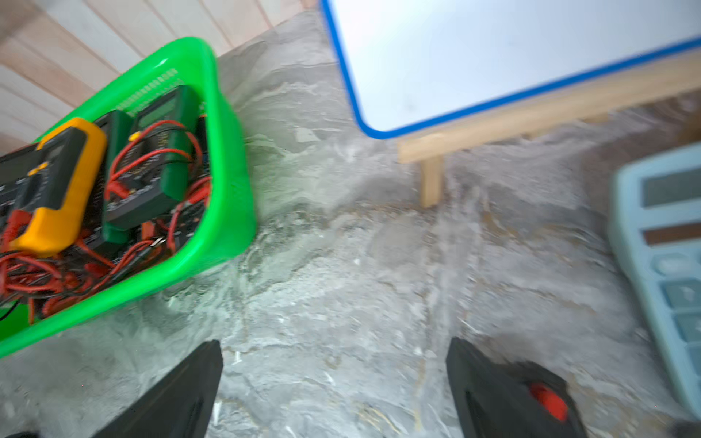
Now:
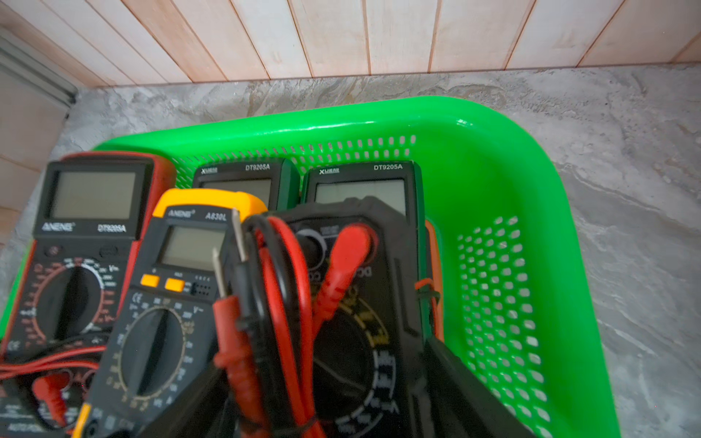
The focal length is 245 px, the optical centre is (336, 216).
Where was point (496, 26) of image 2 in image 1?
[245, 8]
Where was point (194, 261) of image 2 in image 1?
[53, 153]
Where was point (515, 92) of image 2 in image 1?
[271, 39]
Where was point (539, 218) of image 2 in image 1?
[205, 68]
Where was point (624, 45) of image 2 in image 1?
out of view
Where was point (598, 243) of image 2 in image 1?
[313, 92]
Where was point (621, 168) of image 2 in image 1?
[321, 51]
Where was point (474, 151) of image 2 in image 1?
[194, 60]
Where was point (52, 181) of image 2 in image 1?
out of view
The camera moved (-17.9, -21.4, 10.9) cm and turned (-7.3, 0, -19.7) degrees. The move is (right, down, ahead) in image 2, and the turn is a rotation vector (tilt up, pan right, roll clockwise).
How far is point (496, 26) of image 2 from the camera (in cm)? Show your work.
Match in image 1: (245, 8)
Lens distortion: small, but non-square pixels can throw off triangulation
Depth: about 23.5 cm
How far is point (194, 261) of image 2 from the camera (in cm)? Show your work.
Match in image 1: (53, 153)
Lens distortion: small
Corrected for the turn = (53, 153) rotated by (7.3, 0, 19.7) degrees = (79, 19)
Shift in y = 19 - 261 = -242 px
Pixels from centre = 19 - 216 = -197 px
Depth = (focal length * move down - pixels from centre * move ahead) / shift = (245 * (-21.4) - (-197) * 10.9) / (-242) = (-5243 - (-2147.3)) / (-242) = -3095.7 / (-242) = 12.8 cm
